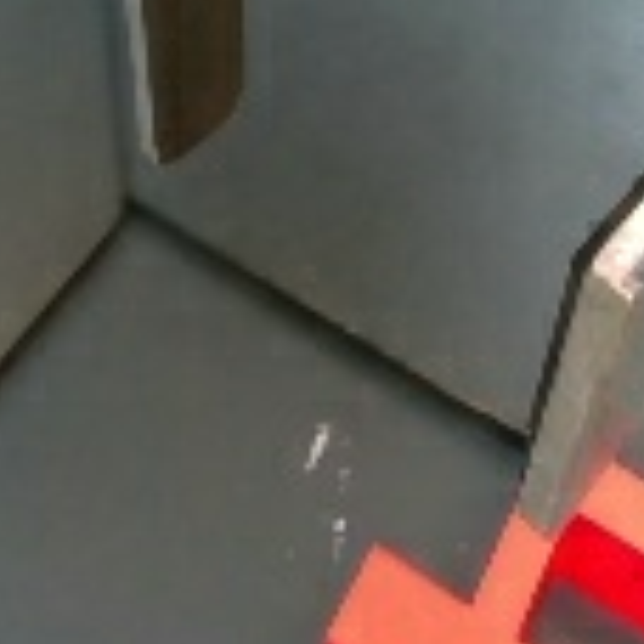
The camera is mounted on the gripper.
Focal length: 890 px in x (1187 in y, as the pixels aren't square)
Measured in 3D, the distance from the spot at (8, 556) to the spot at (364, 296) is 0.15 m.
In the depth comparison of the spot at (8, 556) and the spot at (364, 296), the closer one is the spot at (8, 556).
The spot at (539, 471) is at a depth of 0.14 m.
When the spot at (460, 223) and the spot at (573, 330) are compared by camera distance, the farther is the spot at (460, 223).
The distance between the lens and the spot at (612, 562) is 0.29 m.
Along the camera's viewing axis, the spot at (93, 641) is 0.29 m out.
